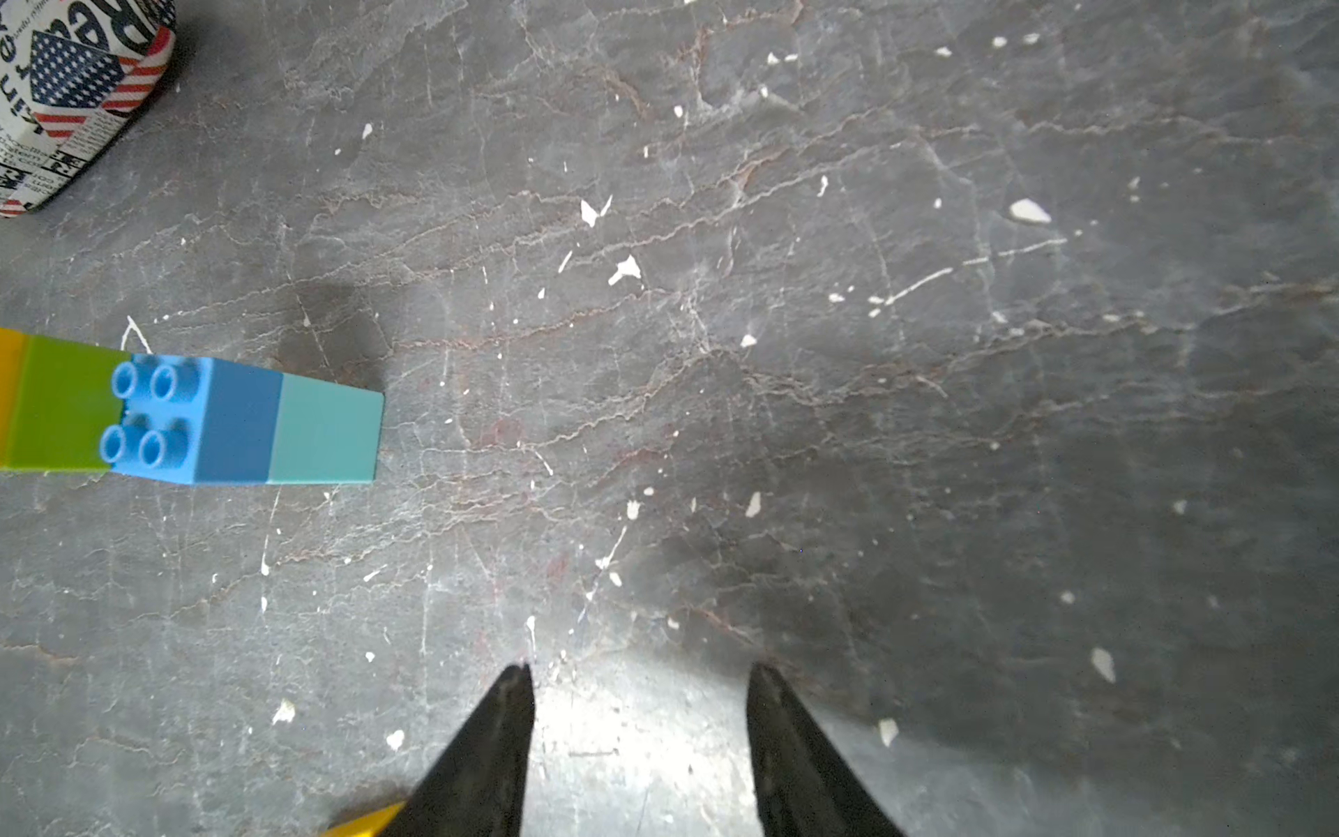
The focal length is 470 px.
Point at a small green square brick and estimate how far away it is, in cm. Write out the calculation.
Position in the image: (328, 431)
Endpoints: (276, 428), (378, 443)
Size in the image = sqrt((378 - 276)^2 + (443 - 428)^2) = 103 px
True size ≈ 3.3 cm
Distance from the camera = focal length * true size / size in the image = 470 * 3.3 / 103 = 15.1 cm
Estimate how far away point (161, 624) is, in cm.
19.7
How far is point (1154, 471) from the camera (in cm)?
11.0
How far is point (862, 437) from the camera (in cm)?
12.8
